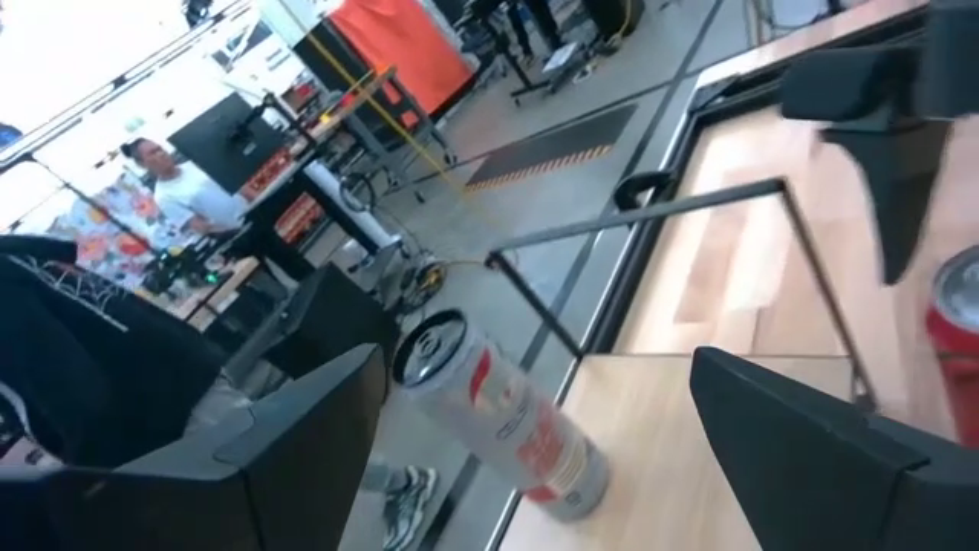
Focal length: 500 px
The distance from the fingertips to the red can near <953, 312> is 10 inches.
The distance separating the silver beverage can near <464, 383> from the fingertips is 6 inches.
